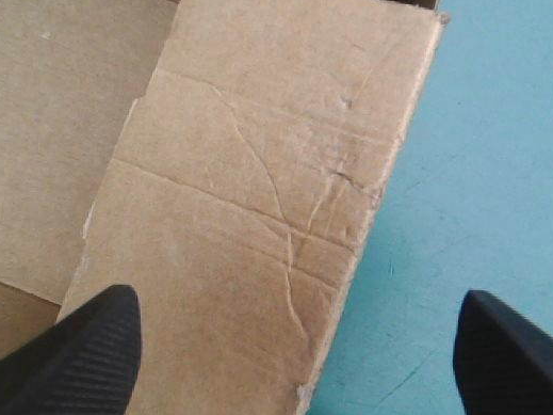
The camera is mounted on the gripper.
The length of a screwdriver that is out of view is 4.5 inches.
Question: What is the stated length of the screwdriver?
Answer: 4.5 inches

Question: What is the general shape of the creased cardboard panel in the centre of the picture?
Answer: The panel is roughly rectangular.

Question: I want to know how far the creased wall panel at 263,211 is from the point at 213,282.
Answer: 0.029 m

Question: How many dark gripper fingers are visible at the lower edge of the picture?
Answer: Two dark gripper fingers are visible.

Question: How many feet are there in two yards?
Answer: Six feet

Question: Please tell me the depth of the creased wall panel at 263,211 as seen from the camera.
Answer: 0.175 m

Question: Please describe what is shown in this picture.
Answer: The picture shows a close view of creased brown cardboard, apparently part of a box, beside a teal surface, with dark gripper fingers at the lower edge.

